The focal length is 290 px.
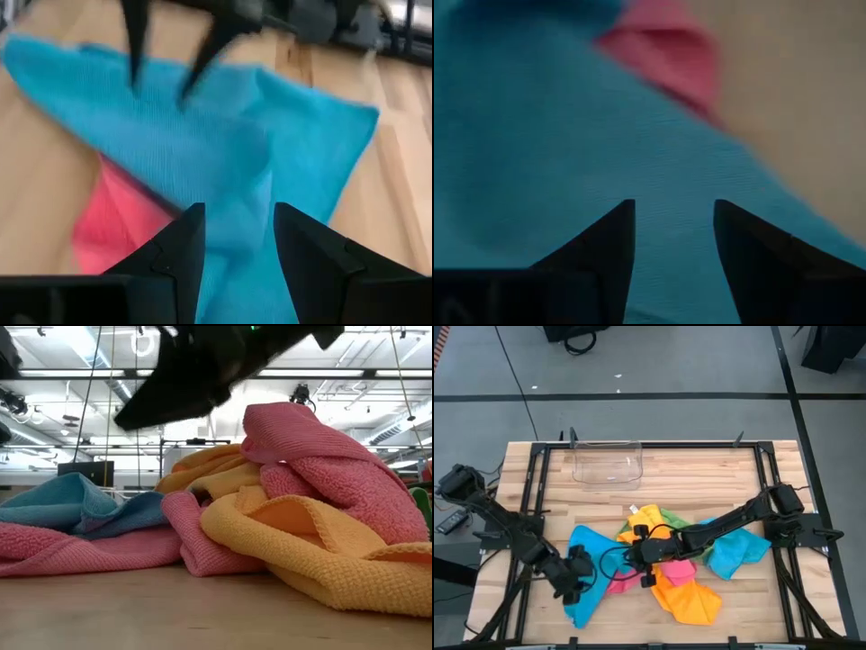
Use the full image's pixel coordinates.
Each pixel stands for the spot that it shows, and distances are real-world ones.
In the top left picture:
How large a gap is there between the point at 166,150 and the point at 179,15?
22.2 centimetres

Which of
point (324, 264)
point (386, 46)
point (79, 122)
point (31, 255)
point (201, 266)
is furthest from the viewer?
point (386, 46)

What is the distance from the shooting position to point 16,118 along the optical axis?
247 millimetres

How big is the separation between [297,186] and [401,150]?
5.56 inches

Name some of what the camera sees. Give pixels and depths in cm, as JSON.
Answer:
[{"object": "spread blue towel", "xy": [228, 135], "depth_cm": 24.7}]

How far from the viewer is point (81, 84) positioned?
0.250 m

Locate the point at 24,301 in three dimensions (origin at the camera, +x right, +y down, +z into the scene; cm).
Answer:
(-2.3, 1.7, 3.5)

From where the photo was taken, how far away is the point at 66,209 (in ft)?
0.693

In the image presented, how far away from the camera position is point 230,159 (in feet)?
0.764

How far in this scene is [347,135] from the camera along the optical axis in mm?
291

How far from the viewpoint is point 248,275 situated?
19.2 cm

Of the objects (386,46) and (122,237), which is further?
(386,46)

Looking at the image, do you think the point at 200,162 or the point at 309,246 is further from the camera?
the point at 200,162

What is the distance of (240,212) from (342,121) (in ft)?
0.545

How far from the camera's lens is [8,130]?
23.9cm

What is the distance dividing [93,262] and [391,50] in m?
0.427

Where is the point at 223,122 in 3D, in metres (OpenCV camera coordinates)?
(0.006, -0.034, 0.255)

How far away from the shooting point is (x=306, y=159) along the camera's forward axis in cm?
26.6
